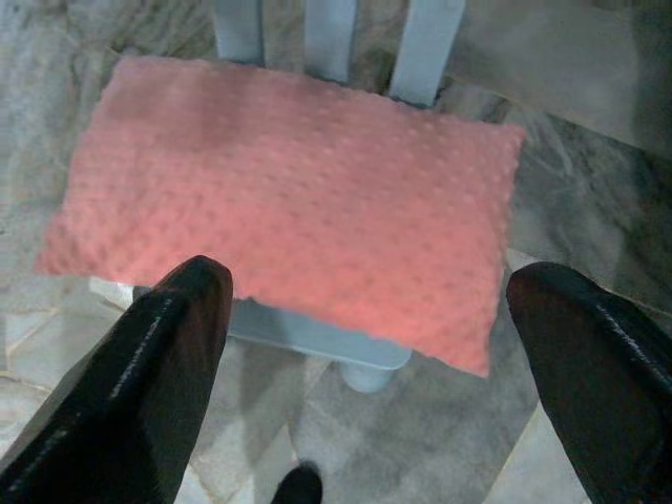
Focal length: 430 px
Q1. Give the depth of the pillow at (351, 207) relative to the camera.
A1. 38.4 cm.

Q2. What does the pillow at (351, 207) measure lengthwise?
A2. 40.4 cm.

